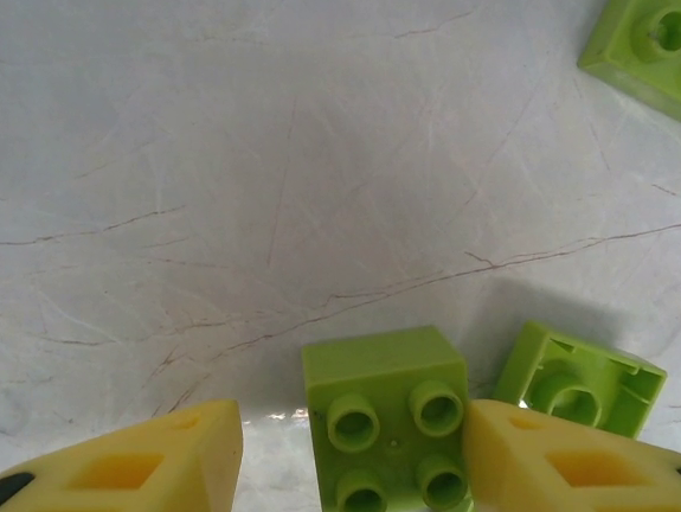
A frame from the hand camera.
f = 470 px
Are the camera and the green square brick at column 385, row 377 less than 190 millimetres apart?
Yes
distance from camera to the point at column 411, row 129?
98 millimetres
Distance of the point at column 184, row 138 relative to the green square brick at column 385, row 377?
63 millimetres
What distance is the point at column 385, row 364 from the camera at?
94 millimetres
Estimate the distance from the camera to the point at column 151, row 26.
90 millimetres
